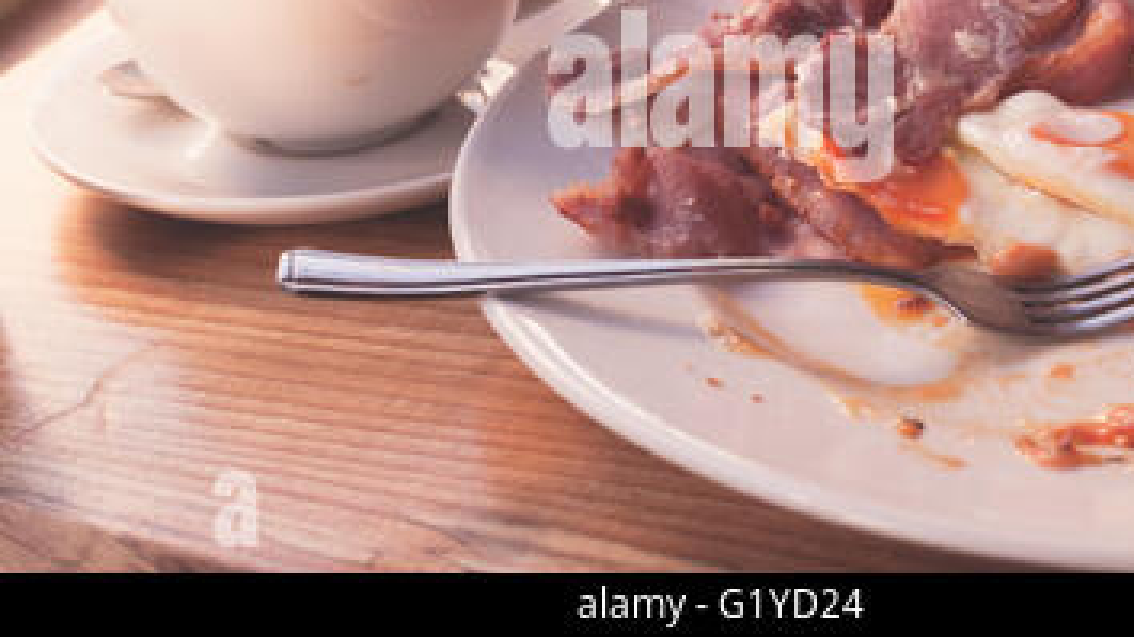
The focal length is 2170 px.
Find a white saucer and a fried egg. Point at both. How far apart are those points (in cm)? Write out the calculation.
White saucer: pixel (241, 171), depth ≈ 48.7 cm
Fried egg: pixel (975, 206), depth ≈ 45.1 cm
Difference in the image plane ≈ 16.1 cm
Depth difference = 48.7 - 45.1 = 3.6 cm
Straight-line distance = sqrt(difference in the image plane^2 + depth difference^2) = sqrt(16.1^2 + 3.6^2) = 16.5 cm
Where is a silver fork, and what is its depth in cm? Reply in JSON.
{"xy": [930, 286], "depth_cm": 42.2}
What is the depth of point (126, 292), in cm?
46.3
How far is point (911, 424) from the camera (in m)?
0.395
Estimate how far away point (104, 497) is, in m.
0.408
